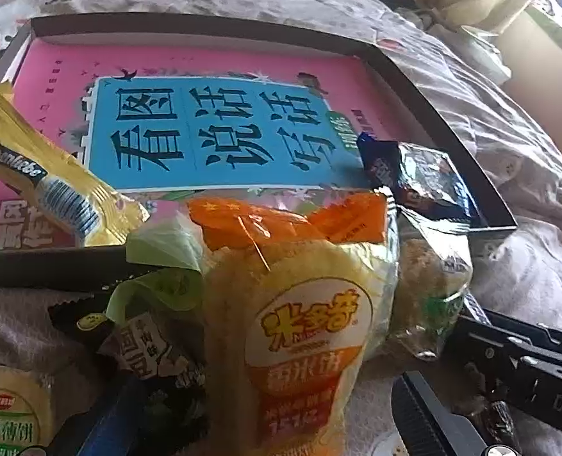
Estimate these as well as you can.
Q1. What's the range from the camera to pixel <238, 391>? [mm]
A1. 97 millimetres

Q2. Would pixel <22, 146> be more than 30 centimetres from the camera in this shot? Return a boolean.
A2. False

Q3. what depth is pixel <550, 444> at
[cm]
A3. 16.0 centimetres

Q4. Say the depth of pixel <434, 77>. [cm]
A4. 42.3 centimetres

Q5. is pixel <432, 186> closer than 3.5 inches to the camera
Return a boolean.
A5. False

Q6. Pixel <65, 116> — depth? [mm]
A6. 208 millimetres

